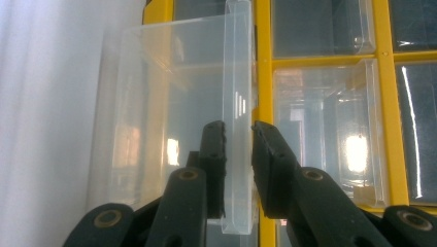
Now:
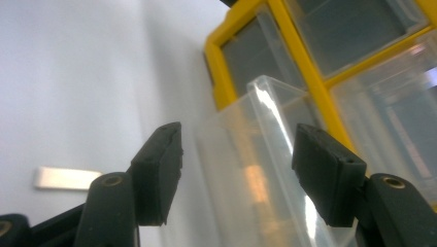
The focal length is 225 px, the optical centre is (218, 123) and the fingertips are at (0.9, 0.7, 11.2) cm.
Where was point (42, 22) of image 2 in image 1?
out of view
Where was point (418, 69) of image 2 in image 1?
[350, 86]
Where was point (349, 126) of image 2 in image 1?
[278, 112]
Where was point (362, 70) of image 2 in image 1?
[308, 66]
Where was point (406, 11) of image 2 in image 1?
[365, 32]
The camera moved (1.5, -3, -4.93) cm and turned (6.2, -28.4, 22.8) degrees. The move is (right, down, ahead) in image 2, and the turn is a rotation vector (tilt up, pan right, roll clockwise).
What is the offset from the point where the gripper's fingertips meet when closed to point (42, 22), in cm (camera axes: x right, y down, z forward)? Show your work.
In image 1: out of view, so can't triangulate
Estimated depth ≈ 16.7 cm
Right of the camera ≈ -13.2 cm
Down from the camera ≈ -7.6 cm
Offset = (right, down, depth) − fingertips = (-13.2, -7.6, 16.7) − (0.9, 0.7, 11.2) = (-14.1, -8.3, 5.5) cm
Would the fingertips close on that exact spot? no
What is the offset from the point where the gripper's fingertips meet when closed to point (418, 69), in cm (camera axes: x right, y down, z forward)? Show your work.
In image 1: (350, 86)
Lens distortion: small
Corrected for the turn = (350, 86) rotated by (-6.2, 28.4, -22.8) degrees = (529, -8)
Parallax in x = 529 − 418 = 111 px
Pixels from centre = 529 − 218 = 311 px
Depth = (focal length × move right − pixels from centre × move ahead) ÷ parallax = (225 × 1.5 − 311 × (-4.93)) ÷ 111 = (337.5 − (-1533.23)) ÷ 111 = 1870.73 ÷ 111 = 16.9 cm
Right of the camera ≈ 15.3 cm
Down from the camera ≈ -4.1 cm
Offset = (right, down, depth) − fingertips = (15.3, -4.1, 16.9) − (0.9, 0.7, 11.2) = (14.4, -4.8, 5.7) cm
Would the fingertips close on that exact spot? no
